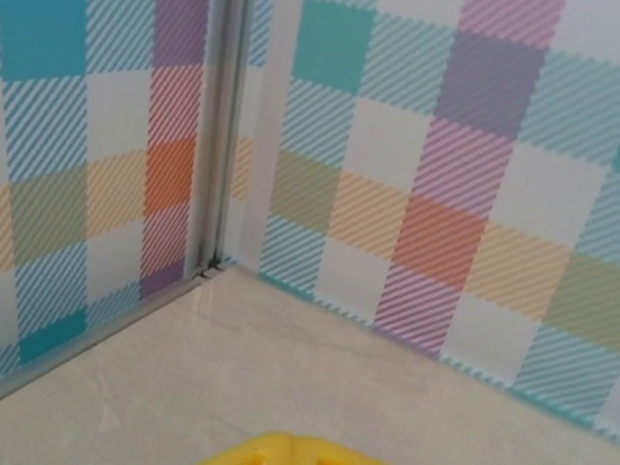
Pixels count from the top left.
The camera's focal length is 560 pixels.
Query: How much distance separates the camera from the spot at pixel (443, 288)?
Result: 645 millimetres.
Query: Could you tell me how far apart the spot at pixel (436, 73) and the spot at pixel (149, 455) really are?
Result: 451 millimetres.
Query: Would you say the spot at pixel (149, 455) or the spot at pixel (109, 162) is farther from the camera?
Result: The spot at pixel (109, 162).
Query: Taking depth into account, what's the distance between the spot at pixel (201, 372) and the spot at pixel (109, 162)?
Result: 237 millimetres.
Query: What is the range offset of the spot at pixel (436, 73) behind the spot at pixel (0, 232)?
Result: 93 millimetres.
